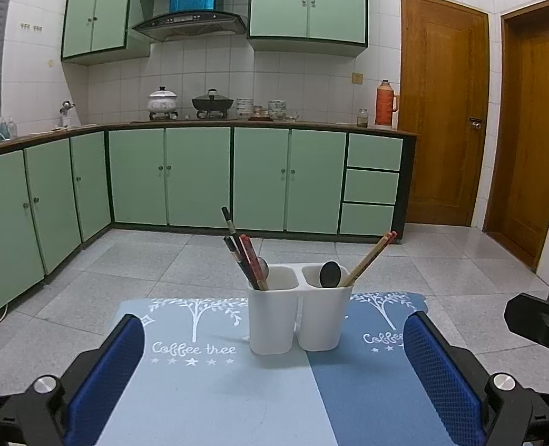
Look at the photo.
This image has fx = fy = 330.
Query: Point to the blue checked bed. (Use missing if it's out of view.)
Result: missing
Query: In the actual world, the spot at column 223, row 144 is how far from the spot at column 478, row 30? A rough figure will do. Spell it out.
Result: two hundred forty-three centimetres
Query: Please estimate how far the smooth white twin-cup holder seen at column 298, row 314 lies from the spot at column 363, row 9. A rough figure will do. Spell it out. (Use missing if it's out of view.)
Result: two hundred seven centimetres
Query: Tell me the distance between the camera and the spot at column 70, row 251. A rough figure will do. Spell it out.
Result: one hundred sixty-eight centimetres
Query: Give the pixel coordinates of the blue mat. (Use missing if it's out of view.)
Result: column 253, row 433
